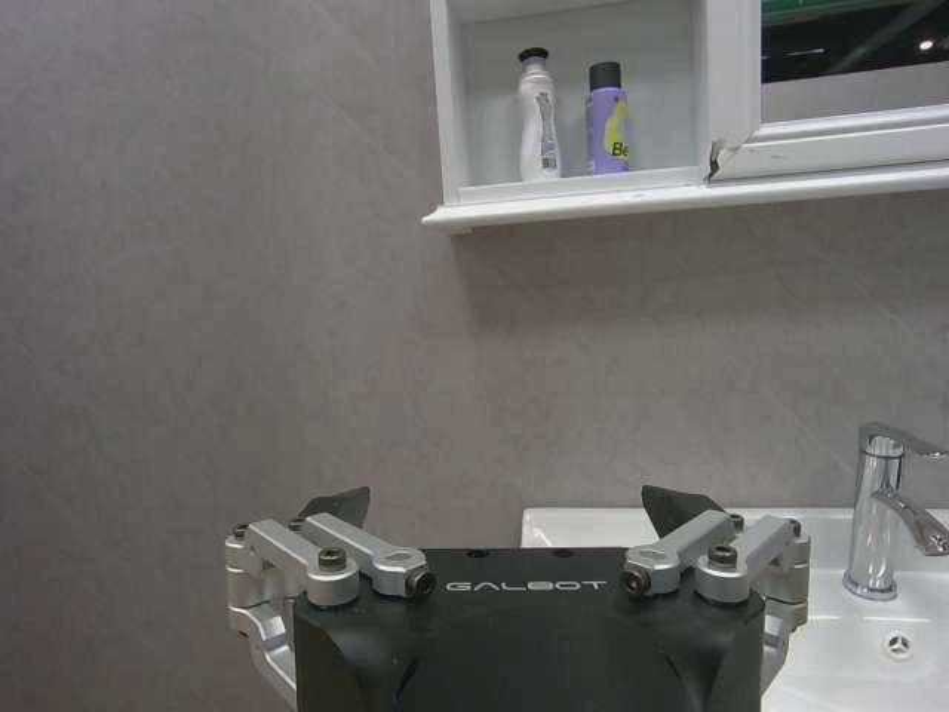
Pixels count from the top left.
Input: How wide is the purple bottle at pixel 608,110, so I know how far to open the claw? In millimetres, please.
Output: It's about 42 millimetres across.
